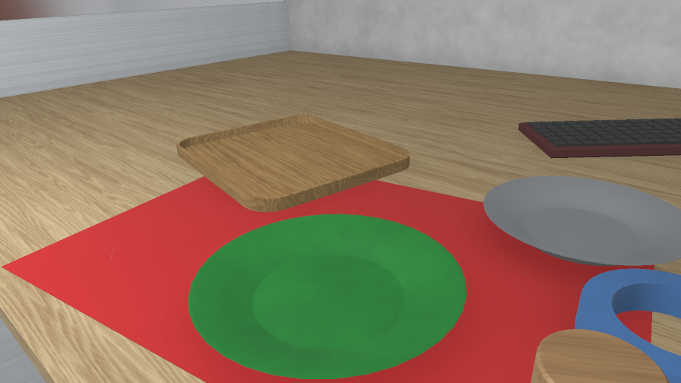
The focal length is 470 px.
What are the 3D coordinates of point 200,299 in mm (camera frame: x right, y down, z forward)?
(-101, 78, 339)

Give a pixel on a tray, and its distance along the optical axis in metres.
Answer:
[289,160], 0.647 metres

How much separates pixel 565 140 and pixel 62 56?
117.8cm

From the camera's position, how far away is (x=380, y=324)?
0.332m

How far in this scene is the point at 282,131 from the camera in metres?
0.774

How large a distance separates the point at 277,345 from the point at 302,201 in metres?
0.232

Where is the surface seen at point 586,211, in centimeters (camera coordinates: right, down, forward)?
(25.2, 2.1, 48.0)

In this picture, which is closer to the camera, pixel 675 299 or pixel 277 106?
pixel 675 299

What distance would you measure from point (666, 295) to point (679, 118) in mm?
524

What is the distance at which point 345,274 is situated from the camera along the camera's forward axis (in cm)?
39.0

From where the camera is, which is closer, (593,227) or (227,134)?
(593,227)

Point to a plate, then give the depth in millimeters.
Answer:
(327,296), 364 millimeters

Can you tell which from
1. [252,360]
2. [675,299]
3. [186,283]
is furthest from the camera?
[186,283]

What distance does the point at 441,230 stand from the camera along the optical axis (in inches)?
18.17

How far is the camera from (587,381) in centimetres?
17.7

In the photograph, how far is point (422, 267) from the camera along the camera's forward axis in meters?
0.381

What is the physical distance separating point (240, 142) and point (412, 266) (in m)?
0.426

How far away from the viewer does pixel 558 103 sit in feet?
2.957

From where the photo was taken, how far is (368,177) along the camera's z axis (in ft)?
1.885
